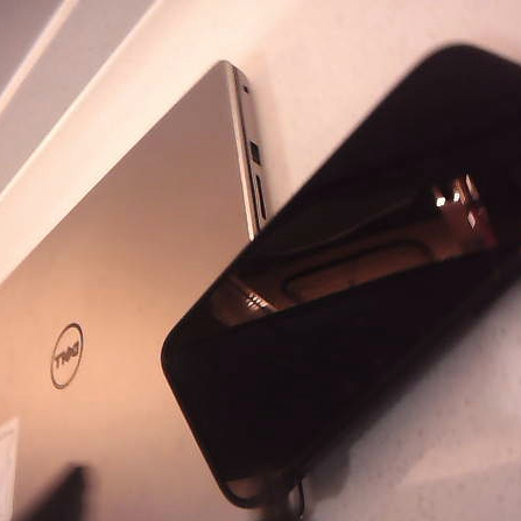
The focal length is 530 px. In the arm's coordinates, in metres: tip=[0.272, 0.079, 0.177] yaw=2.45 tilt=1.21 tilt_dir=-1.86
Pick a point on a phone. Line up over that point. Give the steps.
Phone: at (347, 281)
Where the gripper would land: (445, 519)
Gap right in the image ≈ -0.009 m
Gap up in the image ≈ 0.073 m
Image right, in the arm's axes = (cos(yaw), sin(yaw)) = (cos(2.45), sin(2.45)) = (-0.770, 0.638)
Image up, in the arm's axes = (-sin(yaw), cos(yaw)) = (-0.638, -0.770)
Move = gap right × image right + gap up × image up = -0.009 × (-0.770, 0.638) + 0.073 × (-0.638, -0.770) = (-0.040, -0.062) m
Target = tip + move = (0.272, 0.079) + (-0.040, -0.062) = (0.232, 0.017) m
Distance to move = √((-0.040)² + (-0.062)²) = 0.074 m
Lined up to begin with (within 0.02 m)? 0.074 ≥ 0.02, so no
